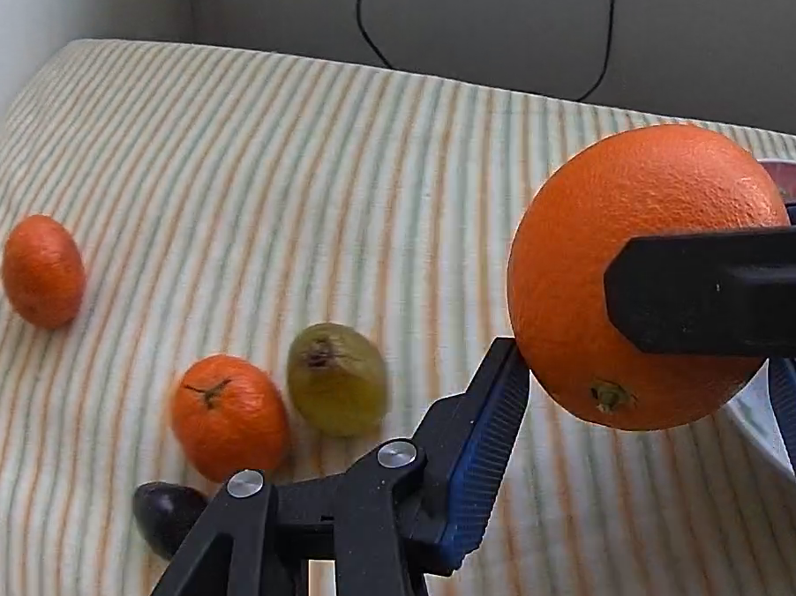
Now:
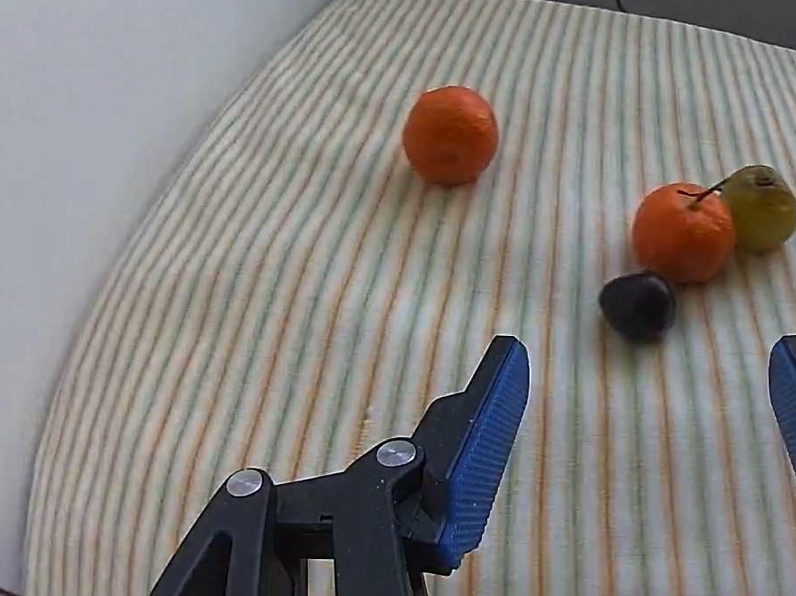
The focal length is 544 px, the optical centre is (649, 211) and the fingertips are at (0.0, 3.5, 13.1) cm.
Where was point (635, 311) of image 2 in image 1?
[156, 528]
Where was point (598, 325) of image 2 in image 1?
[139, 531]
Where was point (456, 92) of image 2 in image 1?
[37, 225]
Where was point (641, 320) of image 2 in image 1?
[160, 538]
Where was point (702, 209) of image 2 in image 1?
[218, 407]
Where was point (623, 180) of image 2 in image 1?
[209, 322]
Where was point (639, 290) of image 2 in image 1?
[152, 508]
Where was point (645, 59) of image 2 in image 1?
[299, 130]
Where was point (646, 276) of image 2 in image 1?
[161, 491]
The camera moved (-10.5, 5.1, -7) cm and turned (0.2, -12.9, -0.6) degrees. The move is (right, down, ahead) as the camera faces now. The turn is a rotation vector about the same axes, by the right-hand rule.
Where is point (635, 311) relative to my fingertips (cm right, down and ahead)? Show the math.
Match in image 1: (156, 528)
Lens distortion: too large to triangulate
Depth ≈ 17.3 cm
Right of the camera = (x - centre x) * depth / focal length = (635 - 649) * 17.3 / 544 = -0.4 cm
Down from the camera = (y - centre y) * depth / focal length = (311 - 211) * 17.3 / 544 = 3.2 cm
From the fingertips = (right, down, depth) - fingertips = (-0.4, 3.2, 17.3) - (0.0, 3.5, 13.1) = (-0.4, -0.3, 4.2) cm
If I closed now, would that point be between the fingertips? no
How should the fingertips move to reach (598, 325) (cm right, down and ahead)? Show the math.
Match in image 1: (139, 531)
Lens distortion: too large to triangulate
Depth ≈ 18.0 cm
Right of the camera = (x - centre x) * depth / focal length = (598 - 649) * 18.0 / 544 = -1.7 cm
Down from the camera = (y - centre y) * depth / focal length = (325 - 211) * 18.0 / 544 = 3.8 cm
From the fingertips = (right, down, depth) - fingertips = (-1.7, 3.8, 18.0) - (0.0, 3.5, 13.1) = (-1.7, 0.3, 4.9) cm
If I closed now, would that point be between the fingertips? no
